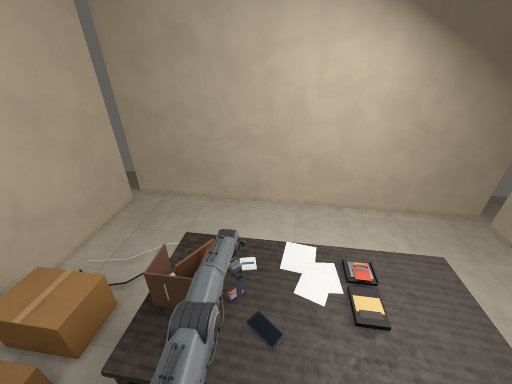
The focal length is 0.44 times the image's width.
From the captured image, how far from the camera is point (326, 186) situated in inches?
116.06

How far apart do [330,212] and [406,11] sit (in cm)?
207.9

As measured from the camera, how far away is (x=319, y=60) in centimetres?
228.7

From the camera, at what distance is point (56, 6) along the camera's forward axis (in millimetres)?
2018

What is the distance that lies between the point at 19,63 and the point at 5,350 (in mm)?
2049

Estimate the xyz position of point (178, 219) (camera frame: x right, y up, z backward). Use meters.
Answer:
(-0.936, -0.332, -2.830)

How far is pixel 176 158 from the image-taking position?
304.7 centimetres

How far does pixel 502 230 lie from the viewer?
8.360 ft

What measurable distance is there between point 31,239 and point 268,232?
2124 mm

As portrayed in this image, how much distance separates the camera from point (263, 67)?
2384 millimetres

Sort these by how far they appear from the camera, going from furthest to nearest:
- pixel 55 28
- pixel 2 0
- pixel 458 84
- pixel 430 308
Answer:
pixel 458 84 → pixel 55 28 → pixel 2 0 → pixel 430 308

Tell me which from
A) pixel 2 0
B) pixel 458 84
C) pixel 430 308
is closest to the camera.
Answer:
pixel 430 308

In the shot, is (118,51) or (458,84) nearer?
(458,84)

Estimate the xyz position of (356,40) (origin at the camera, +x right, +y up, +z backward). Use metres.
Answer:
(0.929, 1.401, -2.168)

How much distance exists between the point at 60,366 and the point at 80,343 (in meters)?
0.16

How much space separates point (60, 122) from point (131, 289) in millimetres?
1632

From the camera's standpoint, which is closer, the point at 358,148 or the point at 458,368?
the point at 458,368

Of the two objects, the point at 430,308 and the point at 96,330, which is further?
the point at 96,330

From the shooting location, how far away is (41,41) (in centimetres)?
192.0

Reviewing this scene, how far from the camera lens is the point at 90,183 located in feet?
8.23

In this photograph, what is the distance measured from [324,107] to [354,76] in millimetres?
387

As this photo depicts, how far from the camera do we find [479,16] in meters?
1.97

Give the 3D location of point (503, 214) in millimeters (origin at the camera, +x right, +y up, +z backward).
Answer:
(2692, -245, -2550)
